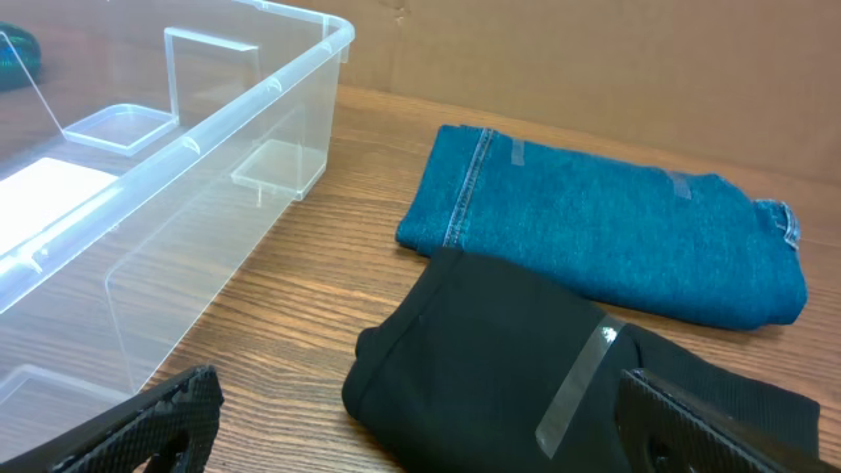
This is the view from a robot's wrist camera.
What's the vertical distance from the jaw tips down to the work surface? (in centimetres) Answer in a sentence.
The fingertips are 15.0 centimetres off the work surface.
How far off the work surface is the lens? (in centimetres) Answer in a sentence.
The camera is 23.7 centimetres above the work surface.
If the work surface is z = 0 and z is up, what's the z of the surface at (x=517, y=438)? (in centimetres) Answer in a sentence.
The surface at (x=517, y=438) is 3.9 centimetres above the work surface.
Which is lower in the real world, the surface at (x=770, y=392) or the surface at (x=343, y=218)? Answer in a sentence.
Of the surface at (x=770, y=392) and the surface at (x=343, y=218), the surface at (x=343, y=218) is lower.
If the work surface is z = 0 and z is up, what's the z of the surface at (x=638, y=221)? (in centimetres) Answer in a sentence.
Measured up from the work surface, the surface at (x=638, y=221) is at 5.2 centimetres.
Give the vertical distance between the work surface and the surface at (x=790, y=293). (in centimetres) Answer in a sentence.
Relative to the work surface, the height of the surface at (x=790, y=293) is 4.7 centimetres.
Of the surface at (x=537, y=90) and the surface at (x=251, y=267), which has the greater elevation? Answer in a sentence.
Of the surface at (x=537, y=90) and the surface at (x=251, y=267), the surface at (x=537, y=90) is higher.
